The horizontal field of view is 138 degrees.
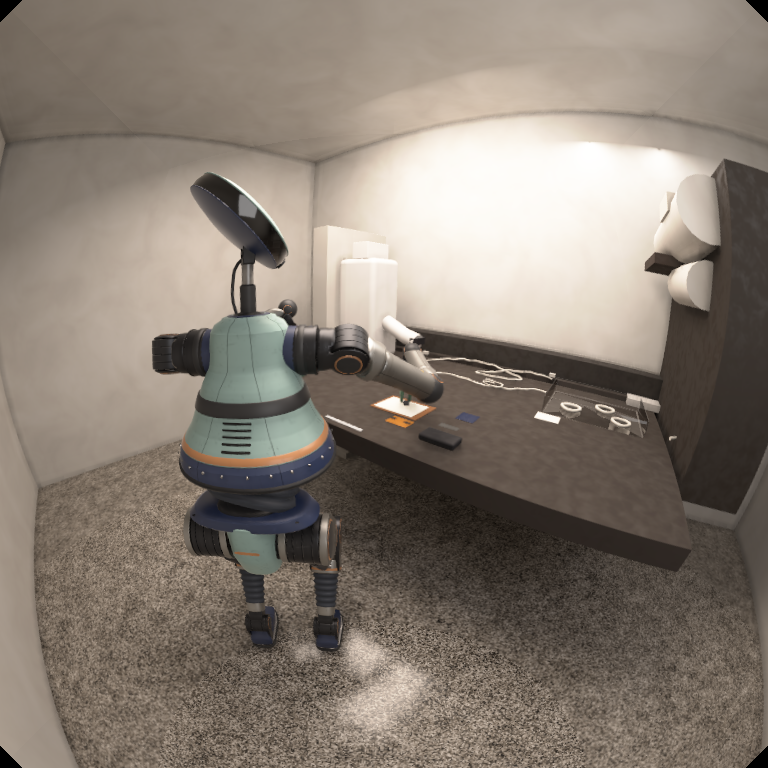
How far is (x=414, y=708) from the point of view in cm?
63.6

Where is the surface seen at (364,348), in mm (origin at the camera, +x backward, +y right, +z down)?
(-691, -43, -78)

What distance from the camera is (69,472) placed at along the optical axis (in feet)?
4.803

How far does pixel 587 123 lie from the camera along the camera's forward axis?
1183 mm

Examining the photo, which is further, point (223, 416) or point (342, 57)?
point (342, 57)

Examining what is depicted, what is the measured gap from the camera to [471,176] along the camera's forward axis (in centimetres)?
177.9

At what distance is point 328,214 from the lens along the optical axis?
2.650 metres

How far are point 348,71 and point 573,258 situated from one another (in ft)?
5.528

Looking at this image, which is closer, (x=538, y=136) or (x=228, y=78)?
(x=228, y=78)

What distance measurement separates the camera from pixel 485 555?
4.364ft

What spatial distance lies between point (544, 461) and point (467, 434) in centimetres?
28.5

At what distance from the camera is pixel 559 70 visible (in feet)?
2.830

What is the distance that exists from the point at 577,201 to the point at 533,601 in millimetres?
2105

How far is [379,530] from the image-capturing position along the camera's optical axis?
1.516 m

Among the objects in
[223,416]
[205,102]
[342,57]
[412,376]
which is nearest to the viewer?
[223,416]

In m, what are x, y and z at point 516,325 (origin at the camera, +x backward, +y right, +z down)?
(-1.879, 0.842, -0.372)

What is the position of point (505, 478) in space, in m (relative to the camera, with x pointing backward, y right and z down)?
(-0.803, 0.333, 0.259)

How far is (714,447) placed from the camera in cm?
60.5

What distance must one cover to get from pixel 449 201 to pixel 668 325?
5.336 ft

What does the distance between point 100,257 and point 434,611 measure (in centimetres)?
281.1

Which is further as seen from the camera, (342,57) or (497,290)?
(497,290)

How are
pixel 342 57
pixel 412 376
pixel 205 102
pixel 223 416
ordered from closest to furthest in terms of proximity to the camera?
pixel 223 416 → pixel 412 376 → pixel 342 57 → pixel 205 102

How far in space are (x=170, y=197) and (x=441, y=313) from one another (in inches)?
88.31
